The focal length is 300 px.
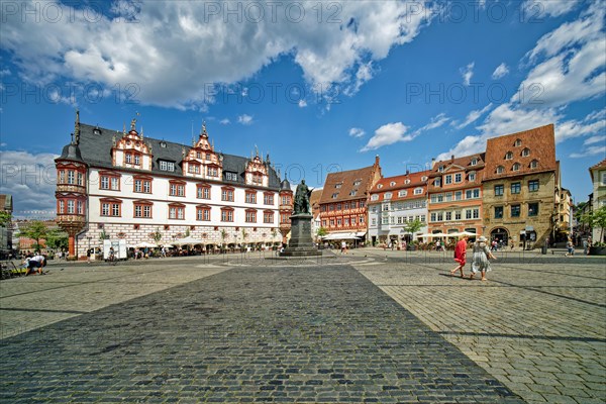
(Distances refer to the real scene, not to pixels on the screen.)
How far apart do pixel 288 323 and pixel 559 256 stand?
28.4m

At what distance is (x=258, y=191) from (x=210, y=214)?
875cm

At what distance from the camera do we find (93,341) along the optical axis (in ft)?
15.4

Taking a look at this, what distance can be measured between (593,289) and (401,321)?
737cm

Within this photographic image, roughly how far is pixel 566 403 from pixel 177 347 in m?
4.63

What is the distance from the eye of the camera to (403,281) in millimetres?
10305

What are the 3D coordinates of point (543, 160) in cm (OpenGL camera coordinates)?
(2931, 510, -3597)

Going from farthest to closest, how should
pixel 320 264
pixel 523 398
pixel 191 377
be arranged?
pixel 320 264
pixel 191 377
pixel 523 398

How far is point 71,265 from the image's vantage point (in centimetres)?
2462

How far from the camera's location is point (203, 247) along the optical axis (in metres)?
40.1

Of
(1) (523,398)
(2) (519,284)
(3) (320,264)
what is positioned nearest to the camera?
(1) (523,398)

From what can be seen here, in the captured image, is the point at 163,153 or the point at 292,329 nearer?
the point at 292,329

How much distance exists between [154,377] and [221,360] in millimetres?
804

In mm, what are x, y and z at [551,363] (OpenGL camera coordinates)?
(3108, -2011, -3689)

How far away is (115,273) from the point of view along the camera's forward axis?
16.0m

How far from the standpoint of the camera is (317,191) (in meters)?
73.9

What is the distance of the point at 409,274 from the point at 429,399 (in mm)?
10015

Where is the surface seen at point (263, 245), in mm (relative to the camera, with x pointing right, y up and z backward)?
(-6221, -6851, -46094)

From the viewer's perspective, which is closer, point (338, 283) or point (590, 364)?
point (590, 364)

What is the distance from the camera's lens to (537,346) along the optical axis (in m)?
4.18

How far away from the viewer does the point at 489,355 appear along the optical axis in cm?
393

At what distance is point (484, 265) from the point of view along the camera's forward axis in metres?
10.2

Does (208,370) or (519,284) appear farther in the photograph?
(519,284)
